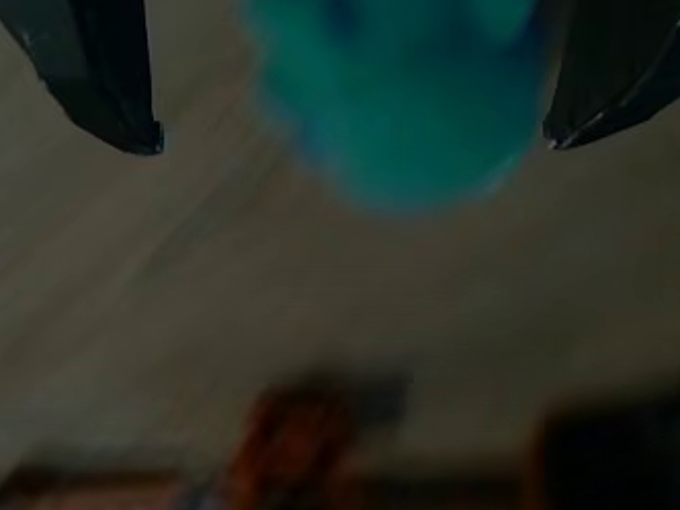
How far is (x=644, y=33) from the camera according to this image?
0.086 meters

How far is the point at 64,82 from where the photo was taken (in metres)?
0.084

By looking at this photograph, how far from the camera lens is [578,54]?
0.105m

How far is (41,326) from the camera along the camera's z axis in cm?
43.9

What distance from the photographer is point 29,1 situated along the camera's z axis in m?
0.069

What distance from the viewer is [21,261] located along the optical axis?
39.0 cm

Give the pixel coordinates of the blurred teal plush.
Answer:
(396, 97)
